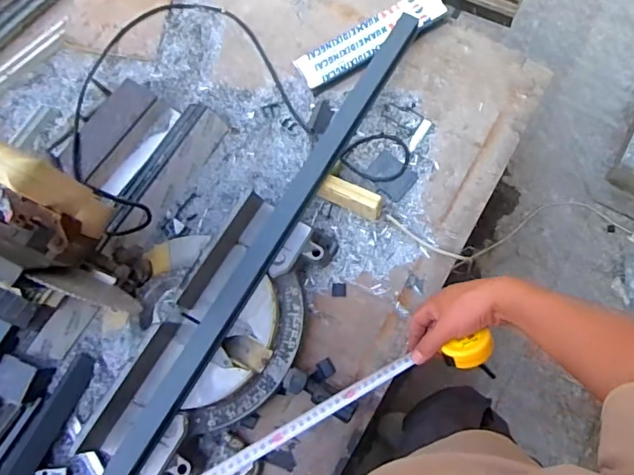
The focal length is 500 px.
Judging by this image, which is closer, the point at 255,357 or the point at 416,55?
the point at 255,357

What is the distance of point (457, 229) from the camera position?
0.92 meters

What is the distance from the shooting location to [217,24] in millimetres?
1115

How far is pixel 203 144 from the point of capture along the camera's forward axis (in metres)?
1.03

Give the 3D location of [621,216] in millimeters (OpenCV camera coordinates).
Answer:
(1013, -69, 1493)

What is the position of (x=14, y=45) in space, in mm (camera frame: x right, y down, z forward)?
(-598, -395, 1168)

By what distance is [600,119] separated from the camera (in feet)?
5.17

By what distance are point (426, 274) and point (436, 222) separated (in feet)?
0.34

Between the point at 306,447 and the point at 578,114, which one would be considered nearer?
the point at 306,447

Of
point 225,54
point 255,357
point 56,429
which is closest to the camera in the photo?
point 255,357

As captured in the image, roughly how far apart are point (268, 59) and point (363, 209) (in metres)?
0.40

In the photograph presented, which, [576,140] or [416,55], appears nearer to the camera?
[416,55]

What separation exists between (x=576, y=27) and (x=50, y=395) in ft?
6.18

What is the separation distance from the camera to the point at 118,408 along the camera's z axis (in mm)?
901

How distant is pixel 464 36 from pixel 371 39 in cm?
20.2

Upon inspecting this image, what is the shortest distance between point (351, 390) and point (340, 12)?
2.659ft

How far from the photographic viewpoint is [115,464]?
85.2cm

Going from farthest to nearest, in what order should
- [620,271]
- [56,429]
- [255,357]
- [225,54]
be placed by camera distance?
1. [620,271]
2. [225,54]
3. [56,429]
4. [255,357]

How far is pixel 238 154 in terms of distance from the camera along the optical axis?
1034 mm

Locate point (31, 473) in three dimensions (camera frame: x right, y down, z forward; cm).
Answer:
(-45.9, 39.5, 96.3)

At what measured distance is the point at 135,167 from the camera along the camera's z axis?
105.4 centimetres

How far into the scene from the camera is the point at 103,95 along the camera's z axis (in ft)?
3.65

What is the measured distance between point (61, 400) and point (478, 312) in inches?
29.75
